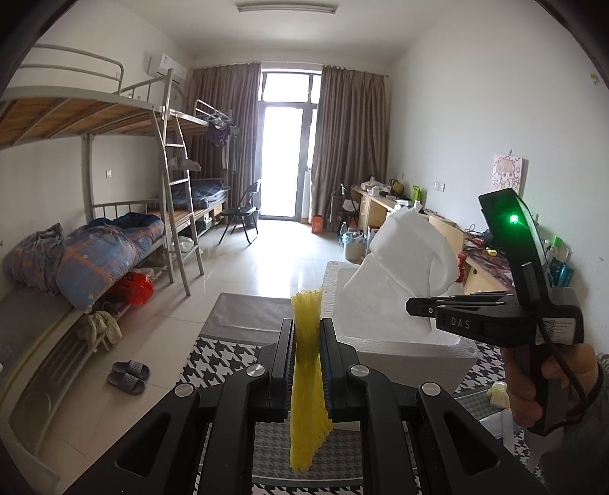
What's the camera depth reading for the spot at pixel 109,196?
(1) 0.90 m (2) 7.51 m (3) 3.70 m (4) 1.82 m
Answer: 4
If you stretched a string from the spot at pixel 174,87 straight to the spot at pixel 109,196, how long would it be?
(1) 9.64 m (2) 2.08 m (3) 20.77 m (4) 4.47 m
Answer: 2
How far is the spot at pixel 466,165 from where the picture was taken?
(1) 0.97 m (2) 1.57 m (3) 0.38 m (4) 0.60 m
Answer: 2
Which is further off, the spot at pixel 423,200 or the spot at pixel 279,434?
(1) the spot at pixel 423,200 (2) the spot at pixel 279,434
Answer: 1
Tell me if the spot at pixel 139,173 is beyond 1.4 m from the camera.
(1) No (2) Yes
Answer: 2
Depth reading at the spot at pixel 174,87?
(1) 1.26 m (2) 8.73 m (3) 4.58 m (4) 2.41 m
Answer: 4
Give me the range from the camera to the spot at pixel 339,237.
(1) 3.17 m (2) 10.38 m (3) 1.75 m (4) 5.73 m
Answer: 1
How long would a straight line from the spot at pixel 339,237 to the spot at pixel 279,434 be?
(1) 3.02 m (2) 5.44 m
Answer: 1
